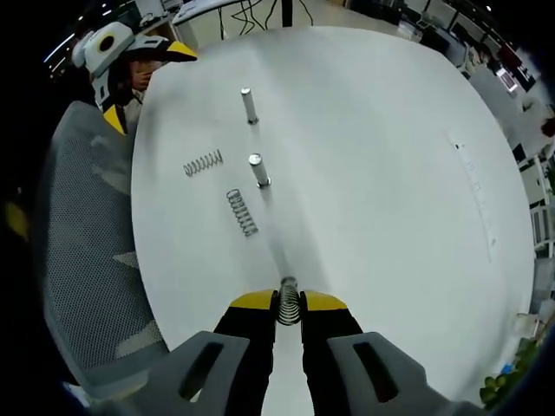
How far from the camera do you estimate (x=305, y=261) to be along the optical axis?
19.1 centimetres

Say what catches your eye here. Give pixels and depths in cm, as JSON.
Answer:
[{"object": "spring", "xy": [288, 306], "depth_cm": 10.9}]

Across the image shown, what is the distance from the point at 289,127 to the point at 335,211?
0.417 ft

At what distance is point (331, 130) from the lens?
228 millimetres

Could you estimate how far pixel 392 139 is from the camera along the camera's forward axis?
226 millimetres

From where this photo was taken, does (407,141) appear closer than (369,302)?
No

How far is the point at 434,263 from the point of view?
0.18 m

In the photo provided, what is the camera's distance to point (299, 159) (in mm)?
218

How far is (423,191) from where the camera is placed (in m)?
0.21

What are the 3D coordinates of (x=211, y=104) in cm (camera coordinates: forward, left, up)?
(24.6, 12.0, 17.5)

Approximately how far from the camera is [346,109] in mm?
238

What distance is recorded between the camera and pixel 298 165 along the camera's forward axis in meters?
0.22

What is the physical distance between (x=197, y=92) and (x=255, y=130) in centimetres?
16.4

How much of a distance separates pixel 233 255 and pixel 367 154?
209 mm

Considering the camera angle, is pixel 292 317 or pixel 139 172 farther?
pixel 139 172

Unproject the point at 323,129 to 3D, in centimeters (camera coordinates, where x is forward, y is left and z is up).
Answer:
(22.8, -5.2, 11.1)

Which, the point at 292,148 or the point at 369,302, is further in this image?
the point at 292,148

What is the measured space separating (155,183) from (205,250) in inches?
5.12
